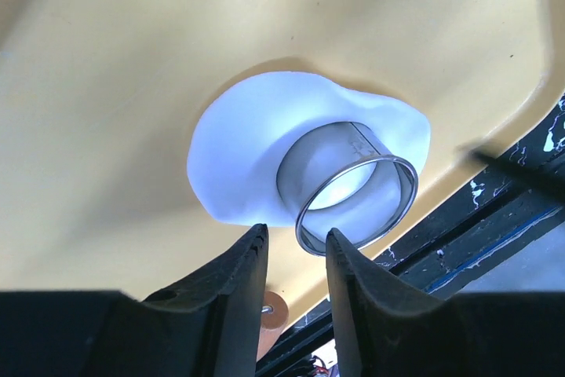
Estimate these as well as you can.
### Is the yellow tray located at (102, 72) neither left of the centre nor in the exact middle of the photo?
no

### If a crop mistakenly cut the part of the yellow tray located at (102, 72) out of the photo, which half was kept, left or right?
right

